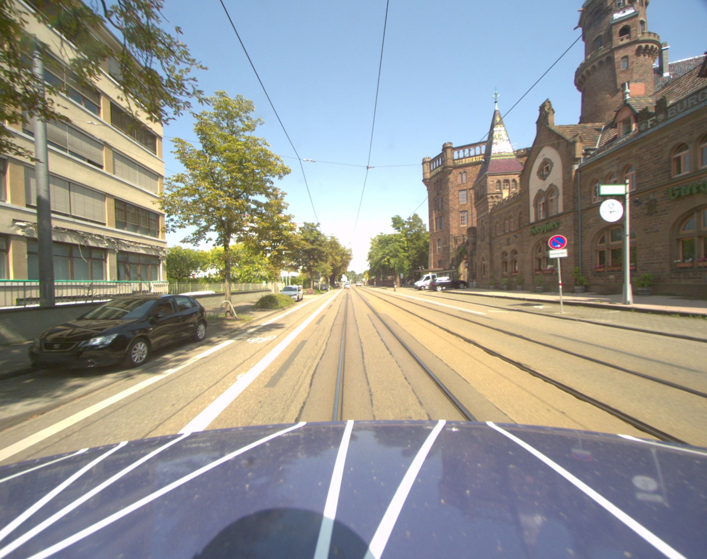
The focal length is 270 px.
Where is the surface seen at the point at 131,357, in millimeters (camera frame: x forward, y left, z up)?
(5325, 4434, -1550)

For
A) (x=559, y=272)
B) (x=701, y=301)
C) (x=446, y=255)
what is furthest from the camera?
(x=446, y=255)

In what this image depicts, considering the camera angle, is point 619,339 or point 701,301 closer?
point 619,339

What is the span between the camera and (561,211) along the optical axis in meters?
18.5

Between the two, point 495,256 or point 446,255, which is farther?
point 446,255

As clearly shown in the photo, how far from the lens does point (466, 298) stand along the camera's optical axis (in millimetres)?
22718

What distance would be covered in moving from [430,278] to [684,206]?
92.3 feet

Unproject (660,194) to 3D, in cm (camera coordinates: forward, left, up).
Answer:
(1299, -1447, 398)

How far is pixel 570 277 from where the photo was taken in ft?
58.4

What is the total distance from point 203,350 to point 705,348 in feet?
40.3

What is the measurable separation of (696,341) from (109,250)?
3066cm

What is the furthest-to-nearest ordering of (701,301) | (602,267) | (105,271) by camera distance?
(105,271) > (602,267) > (701,301)

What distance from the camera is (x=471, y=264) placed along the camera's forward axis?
33.9 meters

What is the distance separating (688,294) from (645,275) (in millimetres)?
1949

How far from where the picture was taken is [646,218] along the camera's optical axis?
535 inches

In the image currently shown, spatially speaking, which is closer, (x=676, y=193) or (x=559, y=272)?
(x=676, y=193)

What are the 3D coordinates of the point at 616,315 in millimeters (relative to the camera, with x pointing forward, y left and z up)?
(10775, -10385, -1429)

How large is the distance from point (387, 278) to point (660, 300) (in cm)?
6492

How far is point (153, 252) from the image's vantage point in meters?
25.1

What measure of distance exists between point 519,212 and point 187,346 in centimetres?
2590

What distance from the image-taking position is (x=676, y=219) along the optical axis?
12364mm

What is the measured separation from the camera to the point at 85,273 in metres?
19.1

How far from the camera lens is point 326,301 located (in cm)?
2316
